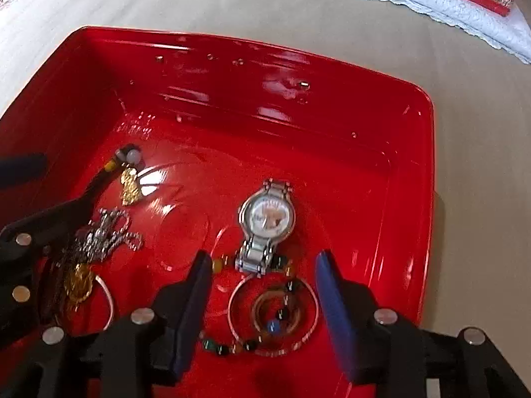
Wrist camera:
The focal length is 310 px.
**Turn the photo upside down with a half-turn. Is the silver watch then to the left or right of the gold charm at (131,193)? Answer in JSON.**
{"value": "left"}

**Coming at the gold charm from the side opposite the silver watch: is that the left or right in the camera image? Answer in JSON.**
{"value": "left"}

